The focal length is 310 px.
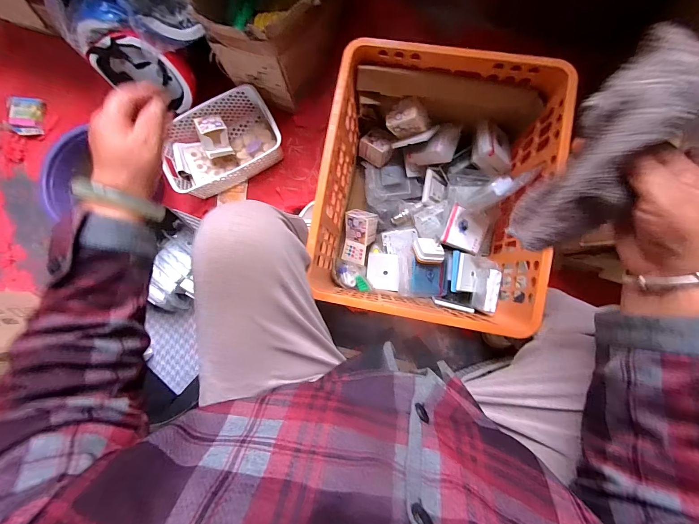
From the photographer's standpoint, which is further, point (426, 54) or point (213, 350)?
point (426, 54)

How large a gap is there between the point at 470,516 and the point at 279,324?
0.261m

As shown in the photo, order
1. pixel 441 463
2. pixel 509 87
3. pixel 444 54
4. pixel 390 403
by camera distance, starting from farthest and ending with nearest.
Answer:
pixel 509 87, pixel 444 54, pixel 390 403, pixel 441 463

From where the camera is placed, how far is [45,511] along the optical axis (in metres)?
0.155

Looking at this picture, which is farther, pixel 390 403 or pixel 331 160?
pixel 331 160

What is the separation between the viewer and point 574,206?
0.272 meters

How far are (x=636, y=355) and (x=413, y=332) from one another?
0.541m

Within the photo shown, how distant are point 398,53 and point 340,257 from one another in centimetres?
43.4

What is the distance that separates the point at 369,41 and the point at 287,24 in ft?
0.570

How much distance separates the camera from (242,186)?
85.9 cm

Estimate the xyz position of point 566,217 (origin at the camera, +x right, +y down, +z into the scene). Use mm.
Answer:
(197, -41, 279)

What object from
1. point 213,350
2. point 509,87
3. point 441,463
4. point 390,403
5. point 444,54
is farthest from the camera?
point 509,87

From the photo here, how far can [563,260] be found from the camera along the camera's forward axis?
0.713 metres

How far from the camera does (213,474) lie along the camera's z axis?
0.669 feet

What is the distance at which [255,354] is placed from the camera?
14.49 inches

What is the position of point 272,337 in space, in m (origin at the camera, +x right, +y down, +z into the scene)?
(-0.094, 0.092, 0.374)

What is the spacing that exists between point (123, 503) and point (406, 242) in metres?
0.654

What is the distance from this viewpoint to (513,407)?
1.241ft

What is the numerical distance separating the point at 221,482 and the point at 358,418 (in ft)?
0.339

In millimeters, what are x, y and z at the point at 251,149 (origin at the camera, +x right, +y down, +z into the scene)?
(-265, -304, 832)

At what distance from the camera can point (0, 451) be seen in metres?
0.212

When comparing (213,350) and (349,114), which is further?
(349,114)

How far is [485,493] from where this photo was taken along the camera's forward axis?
0.202 meters
